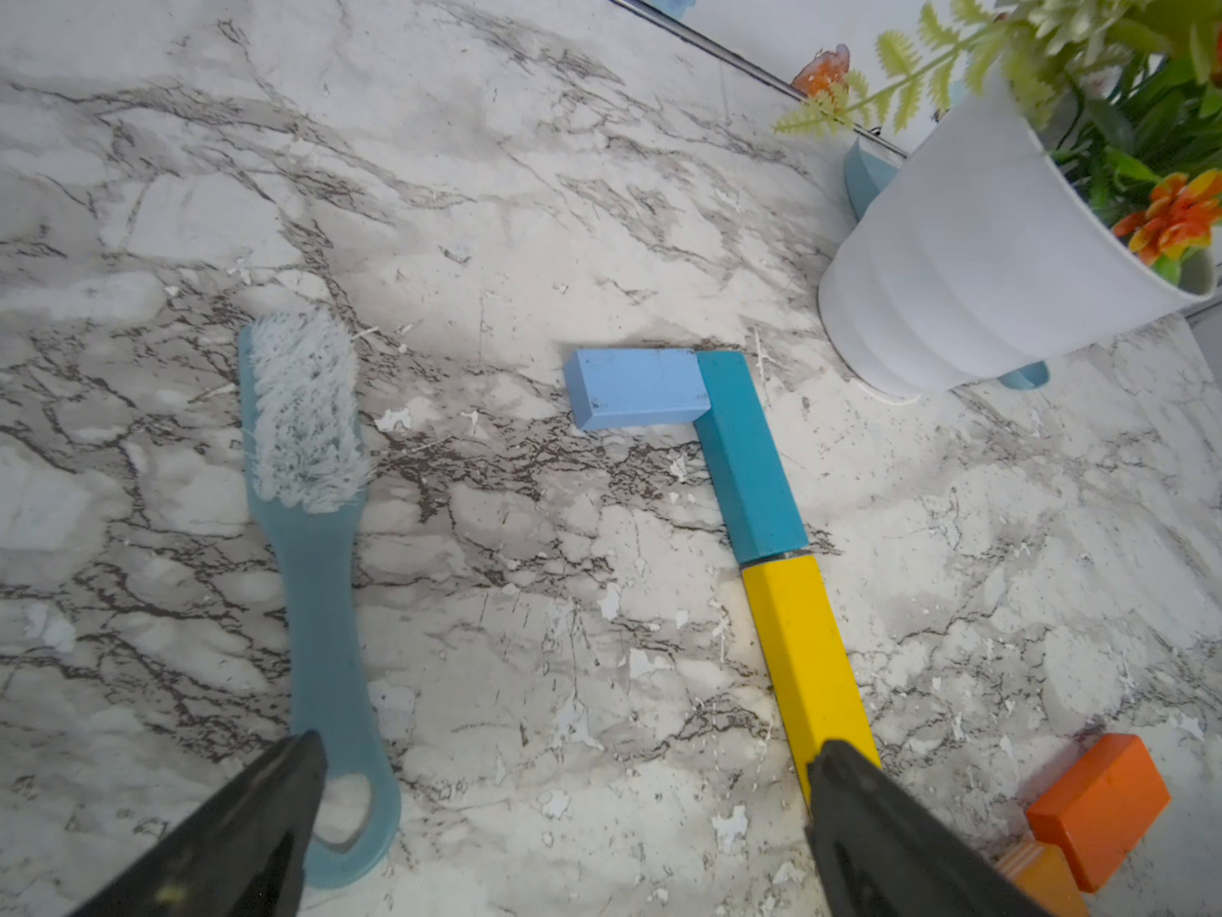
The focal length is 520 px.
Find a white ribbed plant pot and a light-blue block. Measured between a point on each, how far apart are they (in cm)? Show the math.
White ribbed plant pot: pixel (976, 278), depth ~ 22.1 cm
Light-blue block: pixel (630, 387), depth ~ 21.5 cm
Offset in the image plane ~ 15.6 cm
Depth offset = 22.1 - 21.5 = 0.6 cm
Distance = sqrt(offset in the image plane**2 + depth offset**2) = sqrt(15.6**2 + 0.6**2) = 15.6 cm
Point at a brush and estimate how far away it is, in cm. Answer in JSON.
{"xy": [309, 469], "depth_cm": 15.9}
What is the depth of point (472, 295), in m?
0.219
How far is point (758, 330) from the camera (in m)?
0.279
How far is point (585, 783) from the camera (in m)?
0.172
